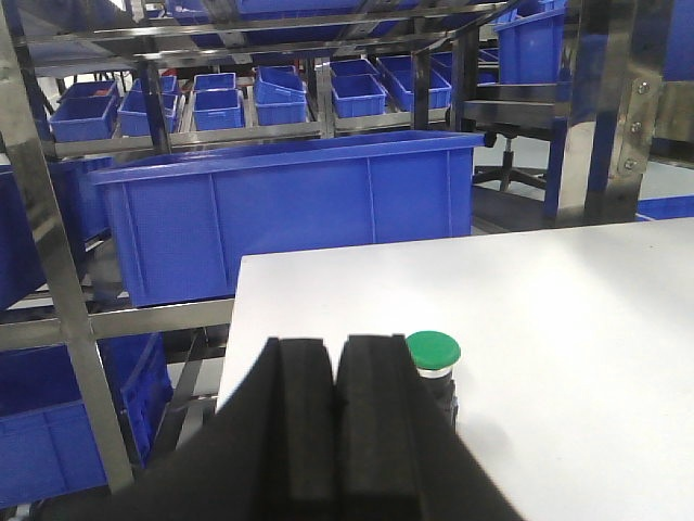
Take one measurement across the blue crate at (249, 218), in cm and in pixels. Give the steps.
Actual size: about 44.1 cm
Endpoints: (114, 236), (470, 191)
Size in the image = sqrt((470 - 114)^2 + (236 - 191)^2) = 359 px
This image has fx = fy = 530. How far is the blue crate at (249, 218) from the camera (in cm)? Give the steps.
Depth = focal length * actual size / size in the image = 530 * 44.1 / 359 = 65.1 cm
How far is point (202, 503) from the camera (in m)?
0.062
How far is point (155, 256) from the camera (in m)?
0.639
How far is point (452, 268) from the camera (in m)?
0.587
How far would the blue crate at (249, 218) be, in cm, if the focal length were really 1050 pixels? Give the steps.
Depth = focal length * actual size / size in the image = 1050 * 44.1 / 359 = 129.0 cm
